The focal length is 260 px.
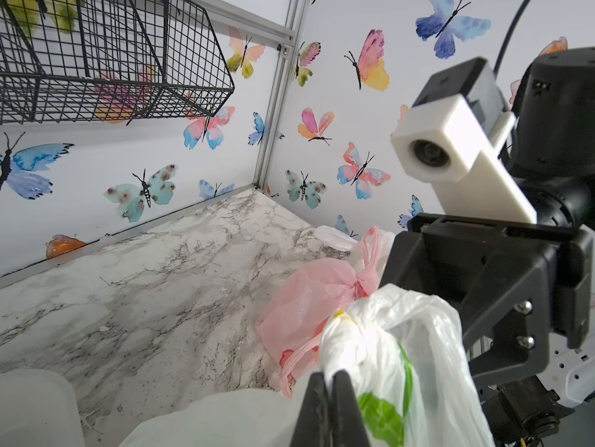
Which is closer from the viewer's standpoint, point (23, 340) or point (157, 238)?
point (23, 340)

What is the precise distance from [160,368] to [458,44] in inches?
30.62

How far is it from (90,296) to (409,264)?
49.3 centimetres

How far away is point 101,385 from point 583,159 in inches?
20.17

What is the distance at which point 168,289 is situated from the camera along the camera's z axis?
49.1cm

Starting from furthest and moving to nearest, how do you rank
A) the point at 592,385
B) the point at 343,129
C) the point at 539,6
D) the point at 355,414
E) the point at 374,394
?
the point at 343,129 > the point at 539,6 > the point at 592,385 > the point at 374,394 > the point at 355,414

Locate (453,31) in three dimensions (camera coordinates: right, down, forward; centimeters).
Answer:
(33.0, -37.7, 54.0)

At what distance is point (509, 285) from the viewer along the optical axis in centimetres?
10.6

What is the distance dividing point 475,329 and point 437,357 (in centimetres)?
2.1

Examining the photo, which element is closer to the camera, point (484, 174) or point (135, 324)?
point (484, 174)

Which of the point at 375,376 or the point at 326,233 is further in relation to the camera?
the point at 326,233

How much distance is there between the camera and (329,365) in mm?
95

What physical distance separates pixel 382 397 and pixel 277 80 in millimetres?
796

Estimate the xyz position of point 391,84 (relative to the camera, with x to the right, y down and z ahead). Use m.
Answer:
(0.231, -0.313, 0.634)

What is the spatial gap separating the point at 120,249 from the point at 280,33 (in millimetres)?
573

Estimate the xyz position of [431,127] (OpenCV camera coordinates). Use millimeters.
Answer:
(53, -35, 100)

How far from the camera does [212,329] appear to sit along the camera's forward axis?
1.494ft

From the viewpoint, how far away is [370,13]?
61.4 centimetres

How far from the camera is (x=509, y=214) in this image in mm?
129

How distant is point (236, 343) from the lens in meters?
0.448

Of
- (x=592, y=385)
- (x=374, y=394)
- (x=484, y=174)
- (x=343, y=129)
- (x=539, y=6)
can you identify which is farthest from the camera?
(x=343, y=129)

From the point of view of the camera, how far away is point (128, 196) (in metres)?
0.565

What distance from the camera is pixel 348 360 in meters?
0.098
